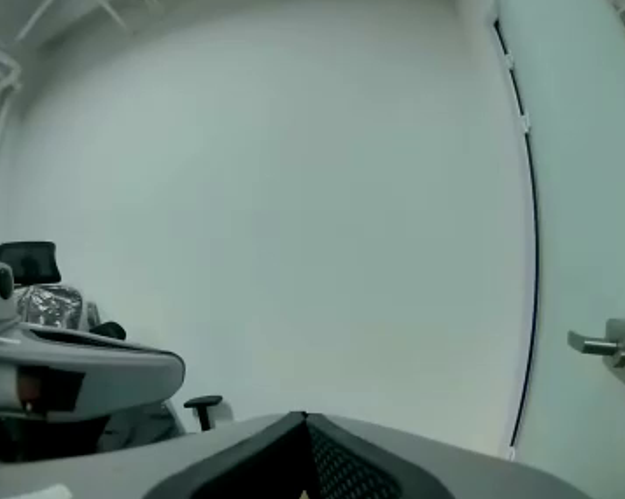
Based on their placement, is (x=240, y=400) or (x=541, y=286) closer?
(x=541, y=286)

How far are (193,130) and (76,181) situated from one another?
0.88m

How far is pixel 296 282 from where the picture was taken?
3.511ft

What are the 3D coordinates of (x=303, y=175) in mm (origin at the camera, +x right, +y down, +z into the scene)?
(-36, -312, 1114)

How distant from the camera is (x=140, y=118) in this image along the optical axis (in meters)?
1.28

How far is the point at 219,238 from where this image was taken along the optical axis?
3.728ft

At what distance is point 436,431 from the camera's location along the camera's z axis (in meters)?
0.91

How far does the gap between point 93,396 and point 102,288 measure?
1536 mm

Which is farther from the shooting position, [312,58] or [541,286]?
[312,58]

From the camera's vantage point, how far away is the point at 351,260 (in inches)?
41.26

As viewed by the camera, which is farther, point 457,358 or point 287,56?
point 287,56

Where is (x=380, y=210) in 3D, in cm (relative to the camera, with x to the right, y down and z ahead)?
(27.3, -15.8, 105.1)

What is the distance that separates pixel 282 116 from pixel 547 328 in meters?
1.35

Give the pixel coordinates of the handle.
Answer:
[624,352]

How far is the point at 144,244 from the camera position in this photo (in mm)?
1190

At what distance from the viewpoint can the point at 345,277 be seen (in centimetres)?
104.4

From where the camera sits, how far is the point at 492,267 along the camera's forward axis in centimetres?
94.4

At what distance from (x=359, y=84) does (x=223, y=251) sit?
97.0 centimetres
